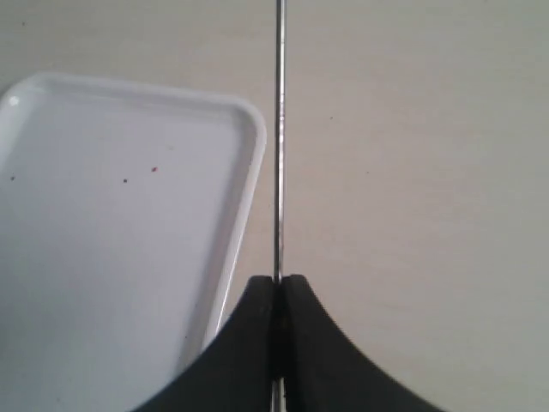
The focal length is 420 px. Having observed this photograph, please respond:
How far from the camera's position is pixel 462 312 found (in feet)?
0.708

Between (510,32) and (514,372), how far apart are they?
0.204 meters

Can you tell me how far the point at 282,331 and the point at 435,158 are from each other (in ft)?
0.582

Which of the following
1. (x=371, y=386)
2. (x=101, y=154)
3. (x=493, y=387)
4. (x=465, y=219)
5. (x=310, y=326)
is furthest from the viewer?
(x=101, y=154)

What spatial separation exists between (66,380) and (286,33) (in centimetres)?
25.4

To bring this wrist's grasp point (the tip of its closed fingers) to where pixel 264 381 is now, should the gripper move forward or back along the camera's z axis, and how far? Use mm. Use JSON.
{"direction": "back", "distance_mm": 51}

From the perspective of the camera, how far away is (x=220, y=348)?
0.081 meters

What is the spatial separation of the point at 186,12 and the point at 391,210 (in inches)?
8.28

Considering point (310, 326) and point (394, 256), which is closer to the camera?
point (310, 326)

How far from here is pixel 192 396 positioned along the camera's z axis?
0.064 metres

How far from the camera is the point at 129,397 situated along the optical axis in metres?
0.223

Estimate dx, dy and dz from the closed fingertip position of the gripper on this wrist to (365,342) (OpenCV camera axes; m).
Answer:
(0.046, 0.044, 0.097)

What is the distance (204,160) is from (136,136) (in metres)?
0.051

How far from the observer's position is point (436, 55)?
0.898ft

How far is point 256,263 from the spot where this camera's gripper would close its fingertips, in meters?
0.121

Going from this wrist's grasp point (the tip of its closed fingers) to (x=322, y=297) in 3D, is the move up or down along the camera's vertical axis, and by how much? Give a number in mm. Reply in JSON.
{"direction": "down", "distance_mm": 24}

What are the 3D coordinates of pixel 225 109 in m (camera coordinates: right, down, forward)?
(-0.031, -0.052, 0.276)

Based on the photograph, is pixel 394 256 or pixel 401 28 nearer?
pixel 394 256

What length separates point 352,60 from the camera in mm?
281

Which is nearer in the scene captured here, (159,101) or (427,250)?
(427,250)

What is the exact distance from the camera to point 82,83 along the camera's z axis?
11.67 inches

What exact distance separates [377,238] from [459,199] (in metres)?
0.051

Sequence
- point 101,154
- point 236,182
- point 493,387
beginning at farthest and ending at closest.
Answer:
point 101,154 > point 236,182 > point 493,387

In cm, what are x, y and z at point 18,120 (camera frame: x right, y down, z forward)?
(-17.7, -4.8, 29.8)

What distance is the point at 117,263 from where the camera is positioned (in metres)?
0.250

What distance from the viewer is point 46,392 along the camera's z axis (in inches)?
9.03

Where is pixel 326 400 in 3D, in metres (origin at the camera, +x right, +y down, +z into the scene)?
(0.008, 0.031, 0.063)
